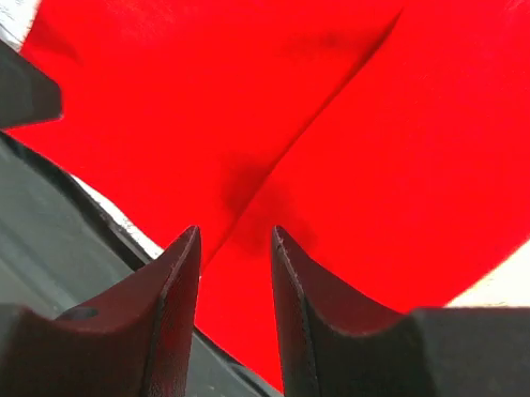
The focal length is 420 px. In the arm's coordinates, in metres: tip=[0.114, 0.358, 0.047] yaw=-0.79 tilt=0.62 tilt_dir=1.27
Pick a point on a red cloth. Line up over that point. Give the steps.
Red cloth: pixel (202, 46)
Going straight down, the gripper lands at: (257, 207)
Error right in the image ≈ -0.022 m
Error up in the image ≈ 0.064 m
Image right, in the arm's axes = (cos(yaw), sin(yaw)) = (cos(-0.79), sin(-0.79)) = (0.704, -0.710)
Image up, in the arm's axes = (-sin(yaw), cos(yaw)) = (0.710, 0.704)
Move = error right × image right + error up × image up = -0.022 × (0.704, -0.710) + 0.064 × (0.710, 0.704) = (0.030, 0.061) m
Goal = tip + move = (0.114, 0.358) + (0.030, 0.061) = (0.144, 0.419) m
Distance to move = √(0.030² + 0.061²) = 0.068 m
Lined up to begin with (within 0.02 m)? 0.068 ≥ 0.02, so no
